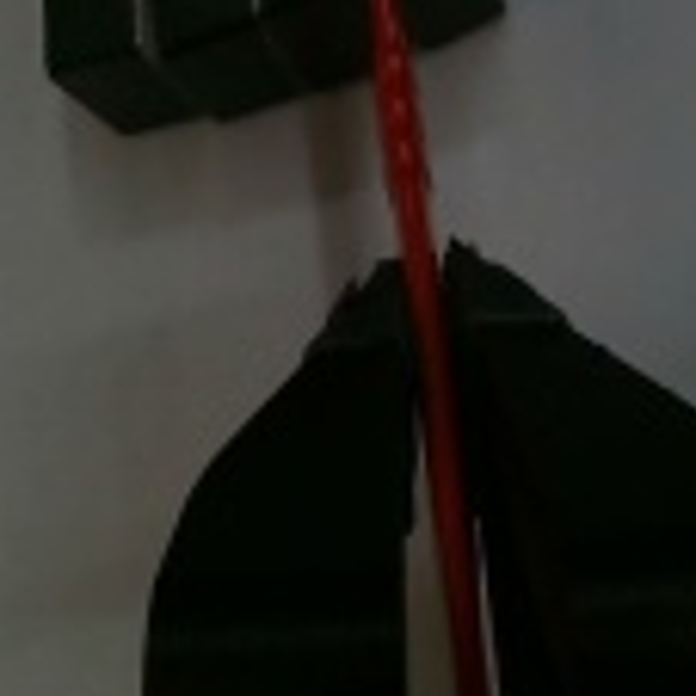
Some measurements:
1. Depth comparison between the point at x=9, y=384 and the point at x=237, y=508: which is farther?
point at x=9, y=384
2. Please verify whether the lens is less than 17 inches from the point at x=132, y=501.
Yes.
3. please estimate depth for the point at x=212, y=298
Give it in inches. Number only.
9.4
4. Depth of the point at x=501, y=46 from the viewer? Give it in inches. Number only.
9.0
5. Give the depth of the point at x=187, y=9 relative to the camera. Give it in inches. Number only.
8.2
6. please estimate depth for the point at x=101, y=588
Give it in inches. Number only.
9.3
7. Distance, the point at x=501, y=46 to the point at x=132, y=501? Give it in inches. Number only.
4.7
